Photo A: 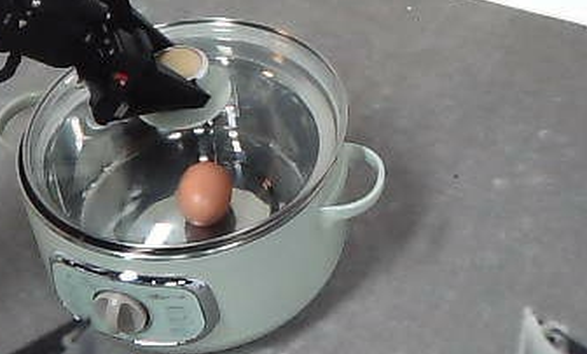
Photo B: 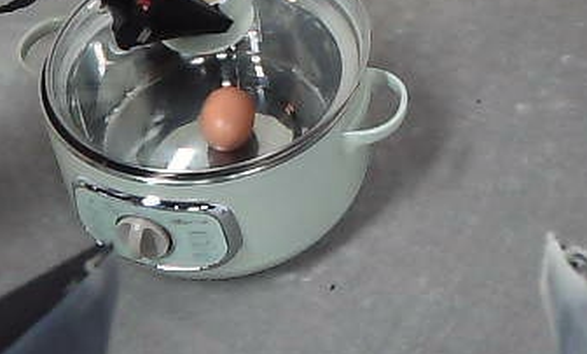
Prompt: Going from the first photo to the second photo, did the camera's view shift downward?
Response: Yes

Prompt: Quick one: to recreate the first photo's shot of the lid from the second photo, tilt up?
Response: Yes

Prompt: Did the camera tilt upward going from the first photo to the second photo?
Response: No

